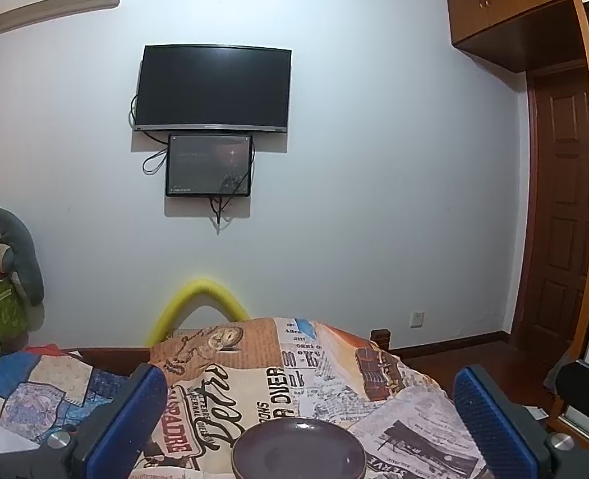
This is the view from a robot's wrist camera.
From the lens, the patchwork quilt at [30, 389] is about 71.9 cm away.
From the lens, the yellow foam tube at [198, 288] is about 162.0 cm away.
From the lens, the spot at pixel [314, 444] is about 46.8 cm away.
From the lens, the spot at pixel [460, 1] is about 165.4 cm away.
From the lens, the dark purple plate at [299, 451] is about 45.1 cm away.
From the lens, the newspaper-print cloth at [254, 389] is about 66.0 cm away.
